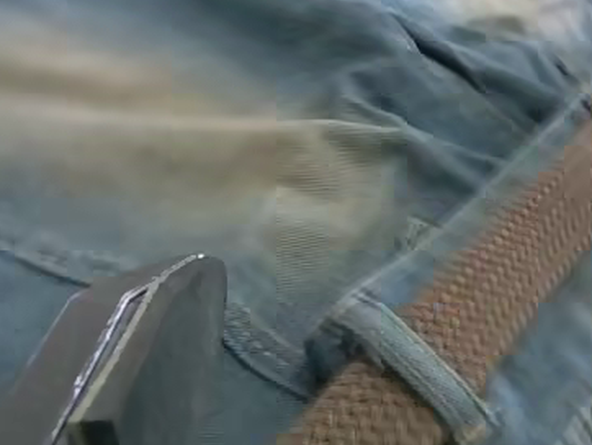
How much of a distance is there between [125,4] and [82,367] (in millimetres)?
241

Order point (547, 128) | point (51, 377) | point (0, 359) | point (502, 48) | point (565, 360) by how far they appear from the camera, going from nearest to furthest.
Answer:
point (51, 377), point (0, 359), point (565, 360), point (547, 128), point (502, 48)

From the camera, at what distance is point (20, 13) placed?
25.7 cm

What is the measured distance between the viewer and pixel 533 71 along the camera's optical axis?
33.3 centimetres

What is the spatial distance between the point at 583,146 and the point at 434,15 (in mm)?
153

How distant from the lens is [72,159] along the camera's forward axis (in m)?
0.213

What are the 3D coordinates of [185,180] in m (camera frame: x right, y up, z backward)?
(-0.036, 0.013, -0.219)

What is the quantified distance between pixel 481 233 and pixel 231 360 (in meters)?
0.096

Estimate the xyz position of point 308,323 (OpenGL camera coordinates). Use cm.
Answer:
(0.4, -3.0, -19.2)

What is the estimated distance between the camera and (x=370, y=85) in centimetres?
28.8

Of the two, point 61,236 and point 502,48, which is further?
point 502,48

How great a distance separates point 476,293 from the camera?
19.5cm

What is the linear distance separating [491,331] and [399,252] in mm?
49

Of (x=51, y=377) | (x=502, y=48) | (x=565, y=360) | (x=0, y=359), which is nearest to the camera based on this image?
(x=51, y=377)

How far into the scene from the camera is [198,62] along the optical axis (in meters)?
0.266

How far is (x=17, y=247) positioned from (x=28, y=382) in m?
0.129

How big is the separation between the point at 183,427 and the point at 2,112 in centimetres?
17.2

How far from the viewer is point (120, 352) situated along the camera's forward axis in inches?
2.71

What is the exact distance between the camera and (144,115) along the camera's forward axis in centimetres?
23.5

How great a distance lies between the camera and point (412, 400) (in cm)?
16.8

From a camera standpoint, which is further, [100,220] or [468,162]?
[468,162]

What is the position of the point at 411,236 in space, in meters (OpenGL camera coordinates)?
(0.042, -0.005, -0.231)

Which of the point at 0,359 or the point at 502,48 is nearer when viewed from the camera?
the point at 0,359
